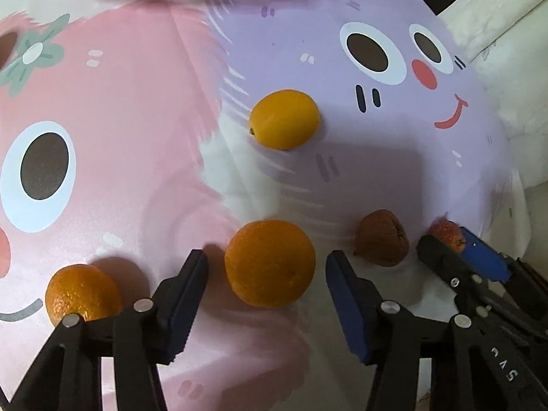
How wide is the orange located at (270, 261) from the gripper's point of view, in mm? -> 38 mm
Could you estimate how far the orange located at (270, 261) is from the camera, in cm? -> 10.2 cm
